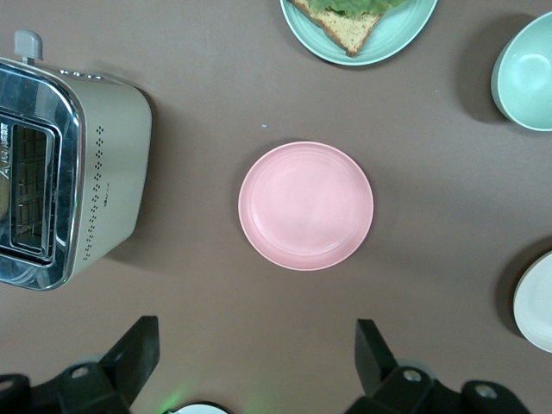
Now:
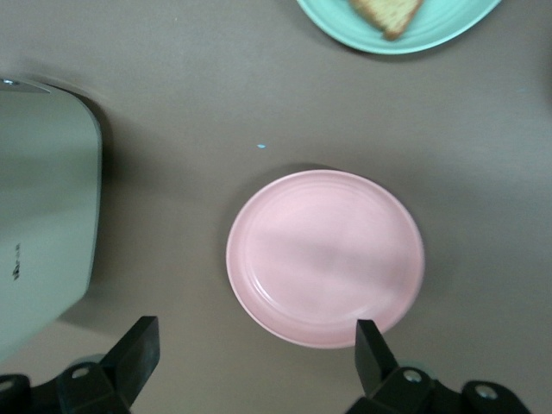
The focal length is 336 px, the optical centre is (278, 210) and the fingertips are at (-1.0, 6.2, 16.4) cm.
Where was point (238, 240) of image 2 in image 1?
[246, 193]
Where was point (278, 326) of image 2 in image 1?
[273, 255]
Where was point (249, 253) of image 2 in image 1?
[254, 202]
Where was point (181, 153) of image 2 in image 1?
[208, 130]
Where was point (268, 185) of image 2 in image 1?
[269, 151]
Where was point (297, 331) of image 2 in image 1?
[287, 259]
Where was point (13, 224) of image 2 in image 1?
[108, 168]
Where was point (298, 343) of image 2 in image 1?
[287, 267]
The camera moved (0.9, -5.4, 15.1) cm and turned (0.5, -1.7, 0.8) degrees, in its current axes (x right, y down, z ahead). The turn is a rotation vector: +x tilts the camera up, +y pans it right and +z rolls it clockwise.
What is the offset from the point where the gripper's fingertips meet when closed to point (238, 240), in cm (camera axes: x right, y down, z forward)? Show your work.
In image 1: (246, 193)
Lens distortion: small
Corrected for the turn = (246, 193) rotated by (-0.5, 1.7, -0.8) degrees = (256, 196)
Disparity in y = 196 − 240 = -44 px
Pixels from centre = 196 − 210 = -14 px
Depth = (focal length × move down − pixels from centre × move ahead) ÷ disparity = (336 × (-5.4) − (-14) × 15.1) ÷ (-44) = (-1814.4 − (-211.4)) ÷ (-44) = -1603 ÷ (-44) = 36.4 cm
Right of the camera = (x − centre x) × depth ÷ focal length = (238 − 278) × 36.4 ÷ 336 = -4.3 cm
Down from the camera = (y − centre y) × depth ÷ focal length = (240 − 210) × 36.4 ÷ 336 = 3.2 cm
Offset = (right, down, depth) − fingertips = (-4.3, 3.2, 36.4) − (-1.0, 6.2, 16.4) = (-3.3, -3.0, 20.0) cm
Between the fingers? no
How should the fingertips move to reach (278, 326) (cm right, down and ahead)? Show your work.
In image 1: (273, 255)
Lens distortion: small
Corrected for the turn = (273, 255) rotated by (-0.5, 1.7, -0.8) degrees = (284, 258)
Disparity in y = 258 − 326 = -68 px
Pixels from centre = 258 − 210 = 48 px
Depth = (focal length × move down − pixels from centre × move ahead) ÷ disparity = (336 × (-5.4) − 48 × 15.1) ÷ (-68) = (-1814.4 − 724.8) ÷ (-68) = -2539.2 ÷ (-68) = 37.3 cm
Right of the camera = (x − centre x) × depth ÷ focal length = (278 − 278) × 37.3 ÷ 336 = 0.0 cm
Down from the camera = (y − centre y) × depth ÷ focal length = (326 − 210) × 37.3 ÷ 336 = 12.9 cm
Offset = (right, down, depth) − fingertips = (0.0, 12.9, 37.3) − (-1.0, 6.2, 16.4) = (1.0, 6.7, 20.9) cm
Between the fingers? no
